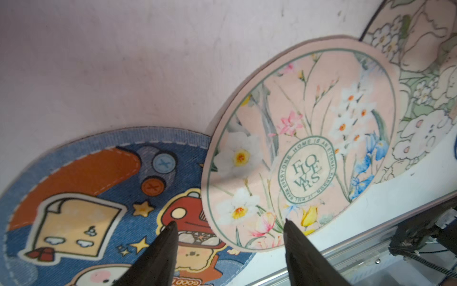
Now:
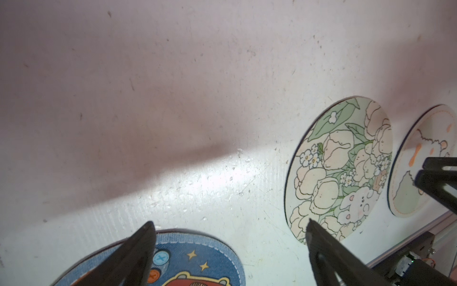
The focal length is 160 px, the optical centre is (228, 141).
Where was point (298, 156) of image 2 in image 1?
[370, 35]
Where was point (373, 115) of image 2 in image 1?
out of view
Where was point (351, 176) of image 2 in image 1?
[430, 90]
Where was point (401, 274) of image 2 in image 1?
[443, 227]
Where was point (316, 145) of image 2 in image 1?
[401, 19]
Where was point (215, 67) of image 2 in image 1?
out of view
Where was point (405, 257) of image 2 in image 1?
[451, 209]
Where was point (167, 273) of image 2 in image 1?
[174, 187]
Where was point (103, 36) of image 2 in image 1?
out of view
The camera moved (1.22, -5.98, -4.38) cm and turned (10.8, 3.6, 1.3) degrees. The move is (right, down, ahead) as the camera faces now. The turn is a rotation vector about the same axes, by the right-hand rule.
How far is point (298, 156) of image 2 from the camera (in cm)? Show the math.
Match in image 1: (370, 35)
Lens distortion: small, but non-square pixels can throw off triangulation
Estimated depth ≈ 16.1 cm
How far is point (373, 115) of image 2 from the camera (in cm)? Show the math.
Match in image 1: out of view, so can't triangulate
Estimated depth ≈ 18.8 cm
